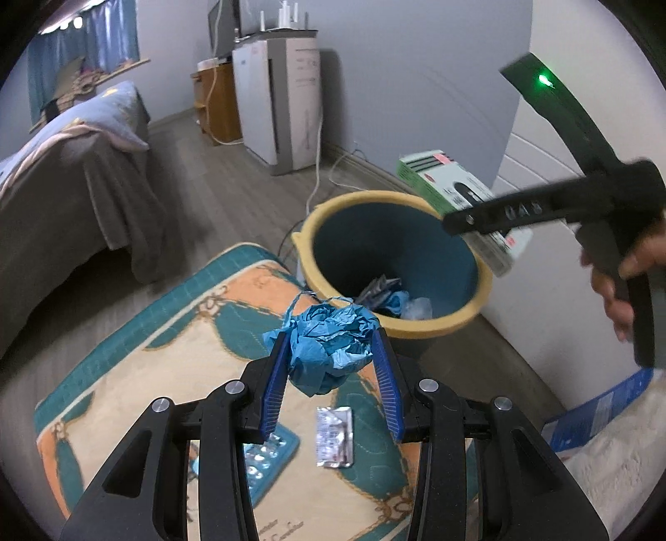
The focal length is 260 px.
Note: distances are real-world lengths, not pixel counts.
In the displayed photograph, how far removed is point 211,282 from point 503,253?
31.8cm

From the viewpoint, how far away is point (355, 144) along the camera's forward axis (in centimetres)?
90.4

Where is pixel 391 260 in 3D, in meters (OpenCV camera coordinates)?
(0.112, -0.027, 0.486)

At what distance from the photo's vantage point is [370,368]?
0.237 meters

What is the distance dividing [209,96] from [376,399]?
1557mm

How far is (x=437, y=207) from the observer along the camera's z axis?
0.189m

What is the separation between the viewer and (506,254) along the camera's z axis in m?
0.163

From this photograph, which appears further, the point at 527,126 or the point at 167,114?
the point at 167,114

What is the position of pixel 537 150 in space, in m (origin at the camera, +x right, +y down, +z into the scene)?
(0.331, -0.203, 0.280)

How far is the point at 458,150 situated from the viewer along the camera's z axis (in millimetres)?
574

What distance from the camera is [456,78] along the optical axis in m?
0.448

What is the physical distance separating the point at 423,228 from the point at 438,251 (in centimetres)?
4.7

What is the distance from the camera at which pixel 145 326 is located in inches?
10.01

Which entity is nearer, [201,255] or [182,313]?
[182,313]

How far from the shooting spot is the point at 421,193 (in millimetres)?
196

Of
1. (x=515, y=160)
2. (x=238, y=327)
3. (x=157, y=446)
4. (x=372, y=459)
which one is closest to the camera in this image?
(x=157, y=446)

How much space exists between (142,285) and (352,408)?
0.702 metres
